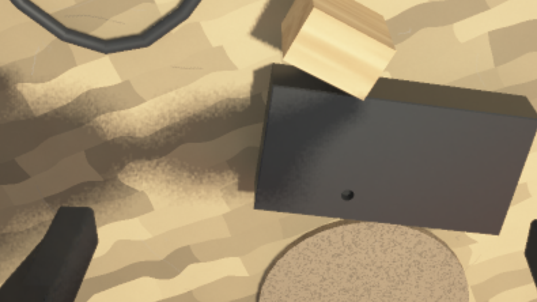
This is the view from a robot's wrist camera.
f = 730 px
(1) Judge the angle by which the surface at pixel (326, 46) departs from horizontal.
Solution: 0°.
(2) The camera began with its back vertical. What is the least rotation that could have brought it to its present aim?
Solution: 59°.
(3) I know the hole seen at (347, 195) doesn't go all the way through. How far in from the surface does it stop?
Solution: 0.4 centimetres.
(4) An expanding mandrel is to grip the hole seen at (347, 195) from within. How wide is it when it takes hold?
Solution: 0.5 centimetres.
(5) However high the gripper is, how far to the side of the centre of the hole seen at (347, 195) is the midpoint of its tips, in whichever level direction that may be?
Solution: 5.9 centimetres.
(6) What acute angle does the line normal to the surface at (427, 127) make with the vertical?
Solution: 0°.
